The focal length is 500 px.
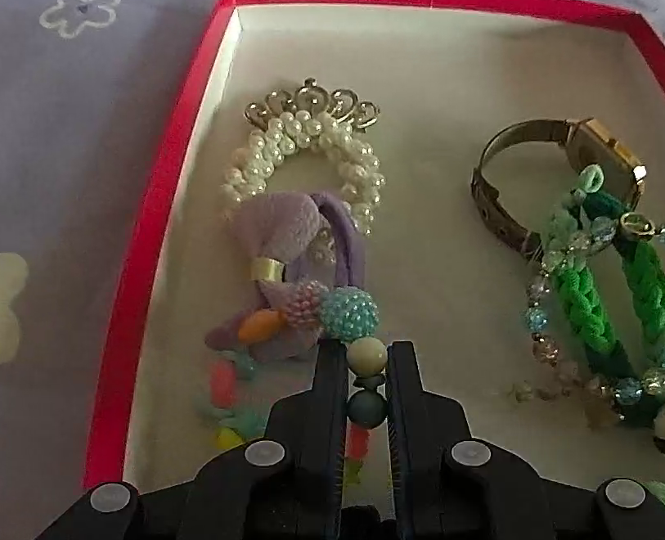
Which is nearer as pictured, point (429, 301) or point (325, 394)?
point (325, 394)

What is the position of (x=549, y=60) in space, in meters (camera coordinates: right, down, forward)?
(0.102, -0.097, 0.207)

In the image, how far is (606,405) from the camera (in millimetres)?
128

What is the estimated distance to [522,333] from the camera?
0.147 m

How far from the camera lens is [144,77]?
0.621 ft

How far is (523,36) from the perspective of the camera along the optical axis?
0.214 metres

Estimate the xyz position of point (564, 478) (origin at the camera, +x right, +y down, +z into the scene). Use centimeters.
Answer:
(6.5, 6.1, 12.4)

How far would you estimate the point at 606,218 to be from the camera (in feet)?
0.464

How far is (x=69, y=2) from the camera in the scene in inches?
8.21

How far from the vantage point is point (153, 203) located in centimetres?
14.5

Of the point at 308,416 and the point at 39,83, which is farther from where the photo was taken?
the point at 39,83

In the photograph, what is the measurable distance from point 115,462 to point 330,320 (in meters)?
0.066

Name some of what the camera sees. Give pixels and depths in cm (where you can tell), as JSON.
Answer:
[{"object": "green braided cord bracelet", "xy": [600, 312]}, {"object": "mesh band", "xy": [551, 173]}, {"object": "lilac fabric bow hair tie", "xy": [298, 255]}, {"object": "gold crown ornament", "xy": [311, 99], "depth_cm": 19.2}]

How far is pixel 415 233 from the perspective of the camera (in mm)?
164

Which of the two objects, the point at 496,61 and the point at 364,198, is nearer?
the point at 364,198

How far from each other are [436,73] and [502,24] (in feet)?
0.170

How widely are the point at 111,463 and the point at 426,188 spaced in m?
0.132

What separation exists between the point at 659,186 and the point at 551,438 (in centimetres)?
11.7
